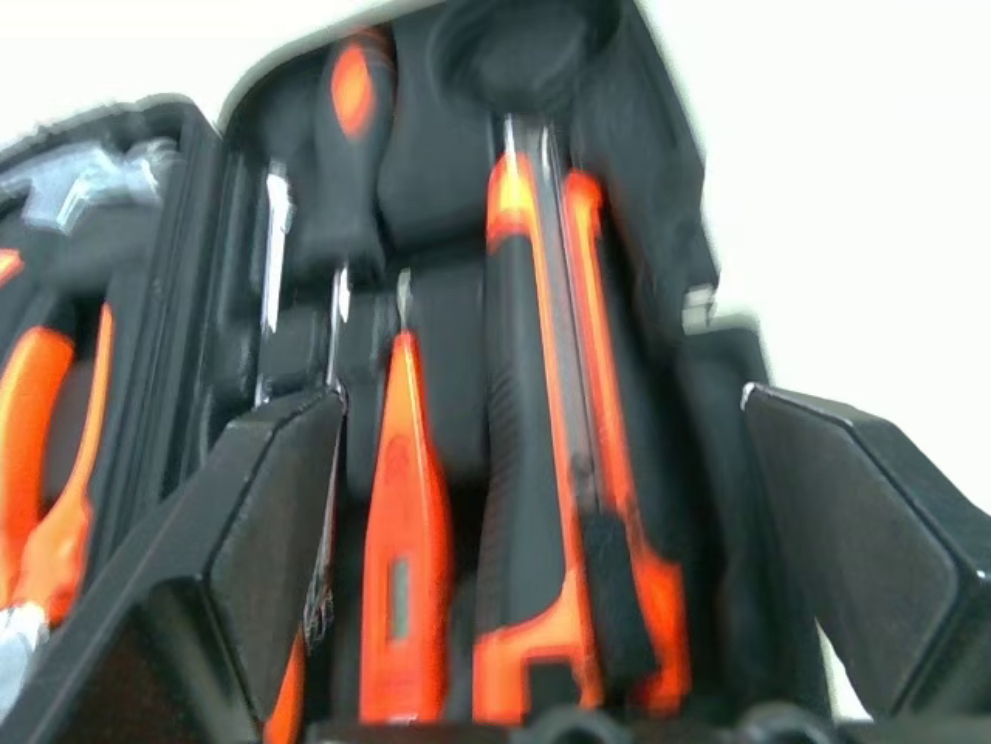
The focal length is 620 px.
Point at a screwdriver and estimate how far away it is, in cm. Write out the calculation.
Pixel: (408, 541)
Endpoints: (371, 495), (446, 498)
Size in pixels = √((446 − 371)² + (498 − 495)²) = 75 px
Actual size ≈ 1.6 cm
Distance from the camera = focal length × actual size ÷ size in pixels = 620 × 1.6 ÷ 75 = 13.2 cm
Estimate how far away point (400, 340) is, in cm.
14.6
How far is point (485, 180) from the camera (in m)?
0.16
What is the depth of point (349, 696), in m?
0.12
